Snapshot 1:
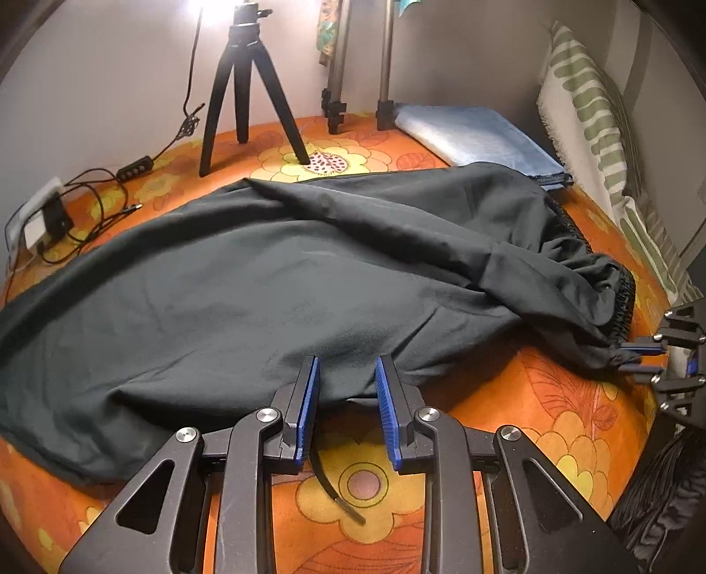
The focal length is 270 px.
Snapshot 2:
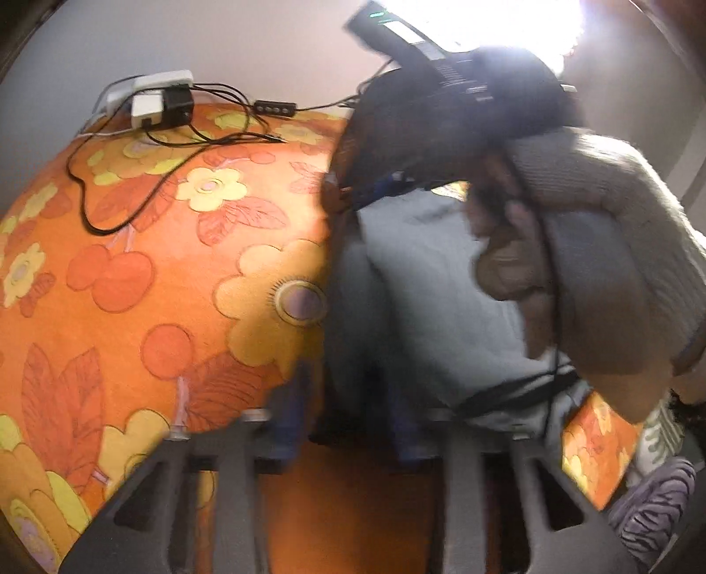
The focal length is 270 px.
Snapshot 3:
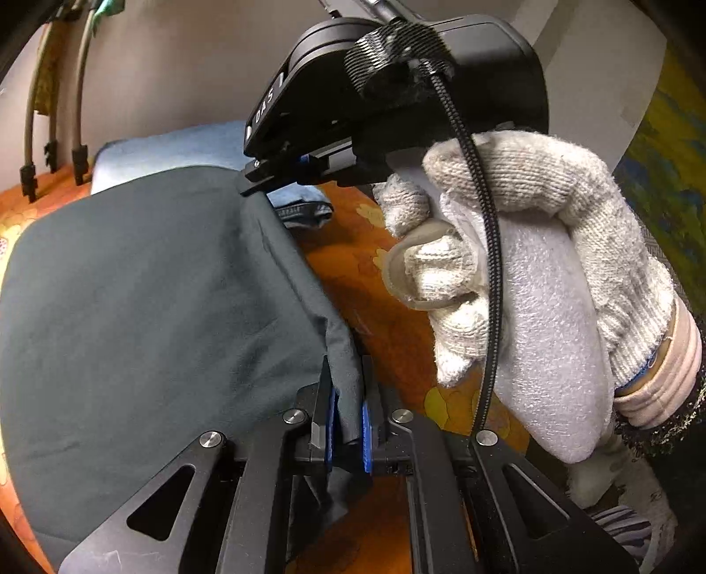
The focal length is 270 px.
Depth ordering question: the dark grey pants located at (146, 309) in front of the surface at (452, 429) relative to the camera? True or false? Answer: true
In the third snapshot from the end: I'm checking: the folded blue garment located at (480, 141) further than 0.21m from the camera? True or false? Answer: true
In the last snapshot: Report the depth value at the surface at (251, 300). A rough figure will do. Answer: 0.13m
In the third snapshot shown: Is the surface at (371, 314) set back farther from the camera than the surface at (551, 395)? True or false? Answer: true
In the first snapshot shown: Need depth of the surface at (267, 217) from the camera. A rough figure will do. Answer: 0.21m
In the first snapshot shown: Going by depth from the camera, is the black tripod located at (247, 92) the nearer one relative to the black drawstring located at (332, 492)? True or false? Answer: false
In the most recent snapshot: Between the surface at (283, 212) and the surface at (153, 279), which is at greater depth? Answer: the surface at (283, 212)
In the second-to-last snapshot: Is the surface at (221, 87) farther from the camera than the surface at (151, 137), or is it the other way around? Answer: the surface at (221, 87)
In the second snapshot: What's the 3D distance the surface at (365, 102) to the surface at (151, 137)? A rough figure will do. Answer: 0.31m
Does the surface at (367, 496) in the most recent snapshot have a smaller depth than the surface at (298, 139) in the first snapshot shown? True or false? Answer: true
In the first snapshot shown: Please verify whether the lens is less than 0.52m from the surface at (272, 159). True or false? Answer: true
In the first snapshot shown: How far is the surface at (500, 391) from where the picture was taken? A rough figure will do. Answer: 0.15m
